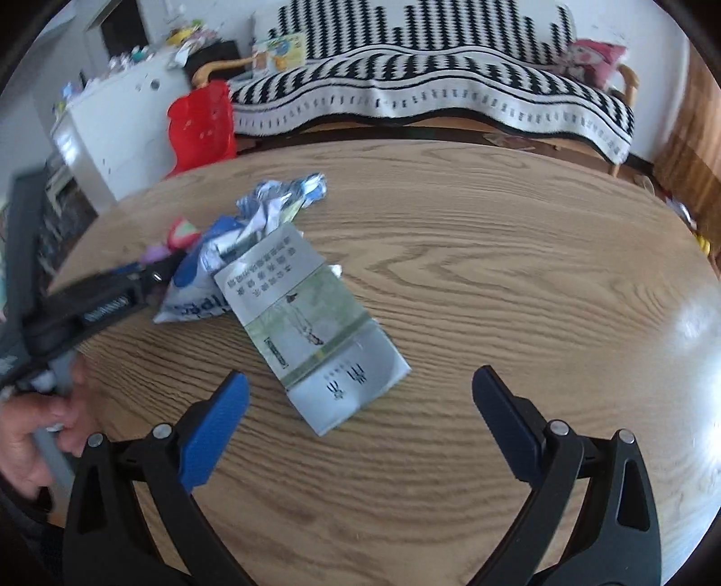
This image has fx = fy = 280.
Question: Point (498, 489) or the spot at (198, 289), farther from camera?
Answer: the spot at (198, 289)

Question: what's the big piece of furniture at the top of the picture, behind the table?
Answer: it's a sofa or bench with wooden arms and a cloth draped over it.

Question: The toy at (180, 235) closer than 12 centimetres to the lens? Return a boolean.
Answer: false

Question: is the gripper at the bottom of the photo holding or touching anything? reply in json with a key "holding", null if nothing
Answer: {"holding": null}

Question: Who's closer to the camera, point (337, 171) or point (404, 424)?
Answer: point (404, 424)

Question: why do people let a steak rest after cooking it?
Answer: resting helps the meat hold on to its juices when you cut it.

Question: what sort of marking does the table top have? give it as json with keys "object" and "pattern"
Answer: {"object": "table top", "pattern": "wood grain"}

